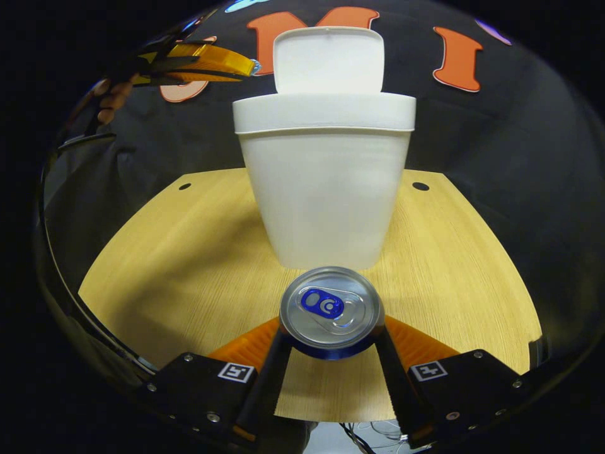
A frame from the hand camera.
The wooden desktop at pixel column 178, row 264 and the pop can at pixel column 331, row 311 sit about three hundred sixty-two millimetres from each other.
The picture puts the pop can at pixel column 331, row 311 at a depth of one hundred eleven millimetres.
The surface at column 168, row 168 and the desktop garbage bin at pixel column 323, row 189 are eight hundred fifty millimetres apart.
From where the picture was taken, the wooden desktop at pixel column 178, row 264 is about three hundred forty-eight millimetres away.
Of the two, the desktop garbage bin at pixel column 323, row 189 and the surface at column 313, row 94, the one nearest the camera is the surface at column 313, row 94.
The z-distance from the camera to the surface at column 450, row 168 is five hundred fifteen millimetres.
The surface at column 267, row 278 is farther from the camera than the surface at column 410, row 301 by sixty-six millimetres.
